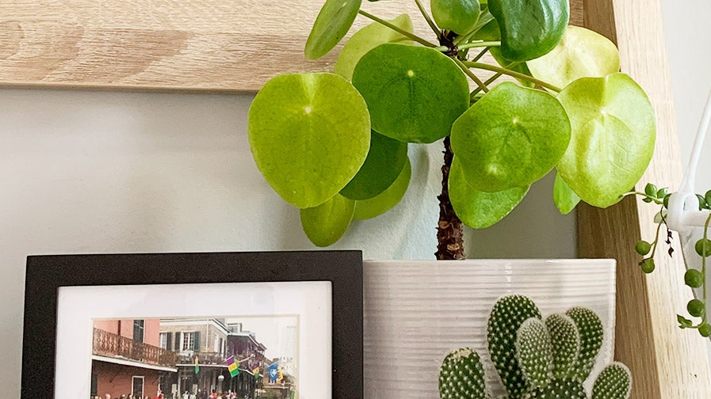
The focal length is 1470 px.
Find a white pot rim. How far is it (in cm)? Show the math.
Position in the image: (491, 261)
Edges: (365, 264), (613, 261)
Span in pixels = sqrt((613 - 365)**2 + (264 - 261)**2) = 248 px
Physical span ~ 12.9 cm
Distance from the camera = focal length * physical span / span in pixels = 1470 * 12.9 / 248 = 76.5 cm
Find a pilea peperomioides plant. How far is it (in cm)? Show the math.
Position in the image: (451, 86)
Edges: (251, 115), (619, 63)
Span in pixels = sqrt((619 - 251)**2 + (115 - 63)**2) = 372 px
Physical span ~ 19.3 cm
Distance from the camera = focal length * physical span / span in pixels = 1470 * 19.3 / 372 = 76.3 cm
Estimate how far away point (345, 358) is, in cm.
77.1
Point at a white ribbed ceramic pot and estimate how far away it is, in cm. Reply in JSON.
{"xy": [410, 385], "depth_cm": 77.3}
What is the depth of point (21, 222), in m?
0.857
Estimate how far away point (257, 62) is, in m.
0.879
